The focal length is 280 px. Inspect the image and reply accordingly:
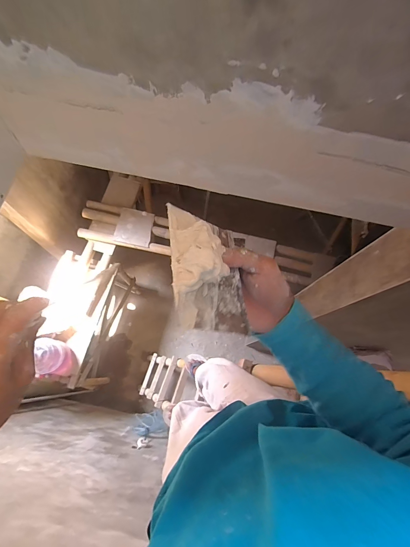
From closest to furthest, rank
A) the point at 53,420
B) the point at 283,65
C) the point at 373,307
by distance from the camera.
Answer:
1. the point at 283,65
2. the point at 373,307
3. the point at 53,420

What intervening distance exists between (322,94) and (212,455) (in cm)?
49.0

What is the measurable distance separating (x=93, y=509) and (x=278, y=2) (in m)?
1.56

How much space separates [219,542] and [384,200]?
57.8 centimetres

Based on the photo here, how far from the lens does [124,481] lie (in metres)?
1.46

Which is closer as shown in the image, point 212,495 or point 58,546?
point 212,495

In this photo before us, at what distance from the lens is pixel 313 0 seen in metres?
0.27

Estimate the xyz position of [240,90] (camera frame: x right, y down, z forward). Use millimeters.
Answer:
(47, -243, 369)

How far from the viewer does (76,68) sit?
1.260ft

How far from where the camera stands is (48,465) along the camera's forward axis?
1.48 meters

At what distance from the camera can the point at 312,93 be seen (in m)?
0.35

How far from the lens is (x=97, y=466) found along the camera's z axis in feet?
5.26

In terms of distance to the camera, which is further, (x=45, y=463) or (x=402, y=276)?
(x=45, y=463)

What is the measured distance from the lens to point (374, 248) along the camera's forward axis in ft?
3.61

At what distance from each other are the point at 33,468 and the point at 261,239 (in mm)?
2460

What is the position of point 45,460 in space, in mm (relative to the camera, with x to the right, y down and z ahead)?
(-890, 1042, 1551)

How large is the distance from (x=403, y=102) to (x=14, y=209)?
9.096 feet

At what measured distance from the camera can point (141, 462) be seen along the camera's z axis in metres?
1.85

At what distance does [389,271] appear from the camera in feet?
3.20

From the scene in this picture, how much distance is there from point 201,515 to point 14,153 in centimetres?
66.8

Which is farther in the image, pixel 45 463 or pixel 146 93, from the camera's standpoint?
pixel 45 463

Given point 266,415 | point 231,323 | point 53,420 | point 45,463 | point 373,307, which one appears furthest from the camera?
point 53,420

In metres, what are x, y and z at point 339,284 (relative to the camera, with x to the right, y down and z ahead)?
(0.656, 0.052, 1.355)
